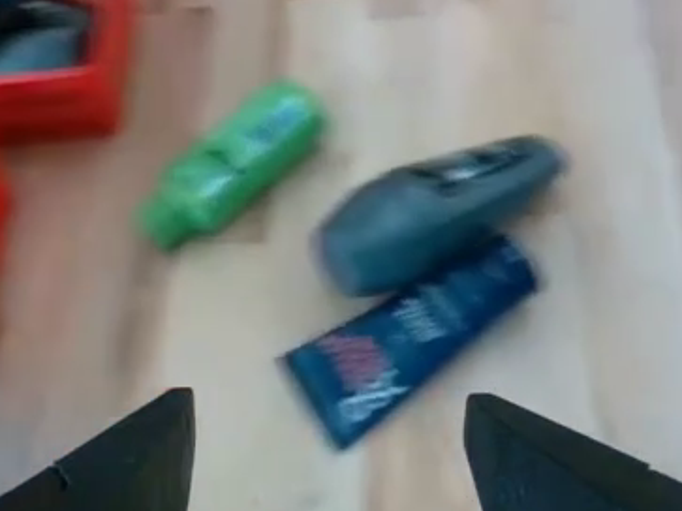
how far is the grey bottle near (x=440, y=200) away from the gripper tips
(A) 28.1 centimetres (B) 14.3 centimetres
B

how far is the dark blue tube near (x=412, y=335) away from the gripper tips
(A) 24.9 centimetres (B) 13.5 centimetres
B

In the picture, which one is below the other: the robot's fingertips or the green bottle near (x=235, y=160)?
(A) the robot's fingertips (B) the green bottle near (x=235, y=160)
A

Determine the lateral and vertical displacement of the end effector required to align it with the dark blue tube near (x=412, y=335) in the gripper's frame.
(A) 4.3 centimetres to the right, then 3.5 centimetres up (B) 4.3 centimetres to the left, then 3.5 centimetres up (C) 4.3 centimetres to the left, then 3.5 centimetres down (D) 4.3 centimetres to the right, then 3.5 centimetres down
D

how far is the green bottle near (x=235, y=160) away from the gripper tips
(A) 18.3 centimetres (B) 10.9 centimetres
A

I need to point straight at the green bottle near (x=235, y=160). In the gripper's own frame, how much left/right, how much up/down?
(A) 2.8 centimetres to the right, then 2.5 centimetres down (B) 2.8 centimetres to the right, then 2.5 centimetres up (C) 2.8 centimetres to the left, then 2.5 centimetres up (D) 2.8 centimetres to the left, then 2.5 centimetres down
C

